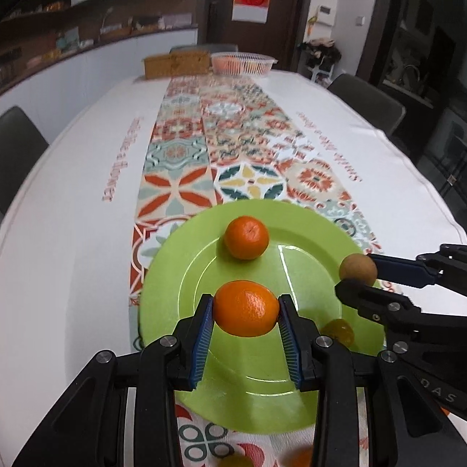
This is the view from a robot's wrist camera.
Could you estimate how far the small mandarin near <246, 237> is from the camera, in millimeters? 191 mm.
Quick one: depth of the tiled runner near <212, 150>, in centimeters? 32.7 cm.
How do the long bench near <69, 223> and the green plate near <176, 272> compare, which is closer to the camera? The green plate.
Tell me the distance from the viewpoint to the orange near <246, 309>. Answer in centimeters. 10.3 cm.
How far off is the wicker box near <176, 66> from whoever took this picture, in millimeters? 609 mm.
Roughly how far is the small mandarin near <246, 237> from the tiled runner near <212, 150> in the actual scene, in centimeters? 20.5 cm.
